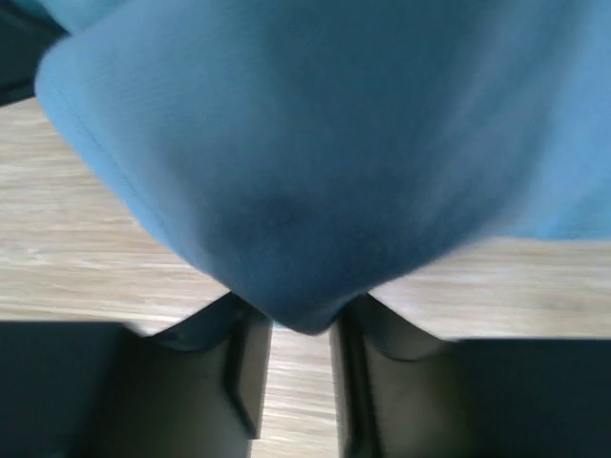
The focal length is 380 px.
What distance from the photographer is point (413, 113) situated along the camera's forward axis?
10.7 cm

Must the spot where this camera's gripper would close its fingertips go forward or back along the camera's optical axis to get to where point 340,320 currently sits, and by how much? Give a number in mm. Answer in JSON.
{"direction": "back", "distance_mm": 51}

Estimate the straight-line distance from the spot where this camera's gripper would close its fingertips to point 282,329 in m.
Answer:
0.047

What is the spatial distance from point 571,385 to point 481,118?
9.4 cm

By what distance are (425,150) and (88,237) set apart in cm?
16.1

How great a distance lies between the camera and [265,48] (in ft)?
0.332

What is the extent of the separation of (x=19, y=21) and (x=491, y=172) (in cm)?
14.9

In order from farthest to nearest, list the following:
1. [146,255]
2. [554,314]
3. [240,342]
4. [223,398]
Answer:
1. [146,255]
2. [554,314]
3. [240,342]
4. [223,398]

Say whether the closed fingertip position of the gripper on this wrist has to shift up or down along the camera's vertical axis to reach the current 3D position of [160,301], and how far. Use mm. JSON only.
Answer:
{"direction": "down", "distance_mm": 20}

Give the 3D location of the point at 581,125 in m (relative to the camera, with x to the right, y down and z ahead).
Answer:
(0.080, -0.030, 0.108)

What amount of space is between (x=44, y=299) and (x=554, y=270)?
0.841 ft

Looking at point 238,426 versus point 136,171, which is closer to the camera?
point 238,426

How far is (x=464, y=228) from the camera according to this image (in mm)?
121

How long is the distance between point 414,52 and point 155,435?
0.105 m

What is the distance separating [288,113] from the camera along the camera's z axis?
105 mm

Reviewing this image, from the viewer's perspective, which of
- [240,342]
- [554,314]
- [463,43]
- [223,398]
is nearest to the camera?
[223,398]

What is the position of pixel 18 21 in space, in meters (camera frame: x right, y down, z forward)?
(-0.086, -0.062, 0.110)

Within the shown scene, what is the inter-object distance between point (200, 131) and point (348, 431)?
0.084 meters

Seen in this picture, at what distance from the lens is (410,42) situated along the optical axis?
102 millimetres

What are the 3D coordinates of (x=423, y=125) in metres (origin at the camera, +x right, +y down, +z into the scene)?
(0.034, -0.030, 0.108)

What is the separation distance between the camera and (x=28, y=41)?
113 millimetres

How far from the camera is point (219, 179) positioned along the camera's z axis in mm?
107

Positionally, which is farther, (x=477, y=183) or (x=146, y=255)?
(x=146, y=255)

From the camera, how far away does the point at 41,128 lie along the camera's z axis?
0.509 feet

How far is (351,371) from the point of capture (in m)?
0.070

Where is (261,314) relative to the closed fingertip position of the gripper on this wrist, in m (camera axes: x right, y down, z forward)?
(-0.009, 0.005, -0.051)
